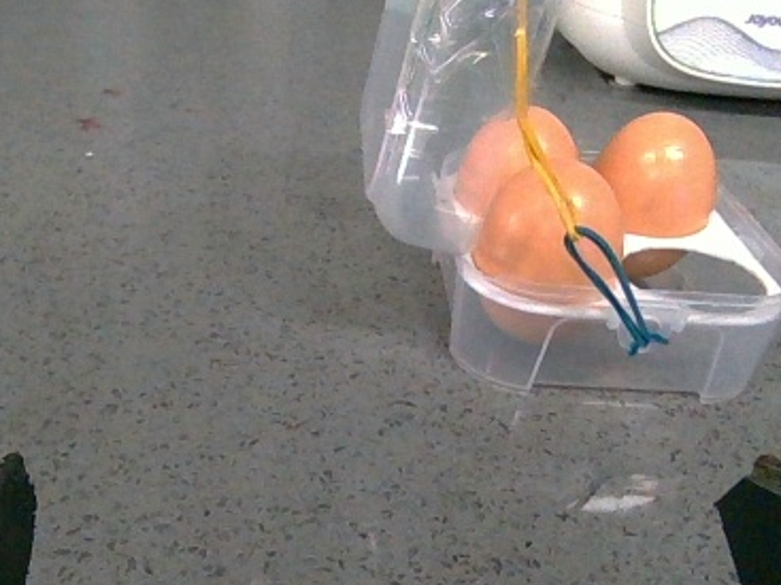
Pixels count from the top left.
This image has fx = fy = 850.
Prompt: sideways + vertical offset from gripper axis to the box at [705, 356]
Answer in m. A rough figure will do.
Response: Move the gripper 0.11 m to the right and 0.07 m down.

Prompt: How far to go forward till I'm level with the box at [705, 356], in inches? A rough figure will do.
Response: Close to 5 in.

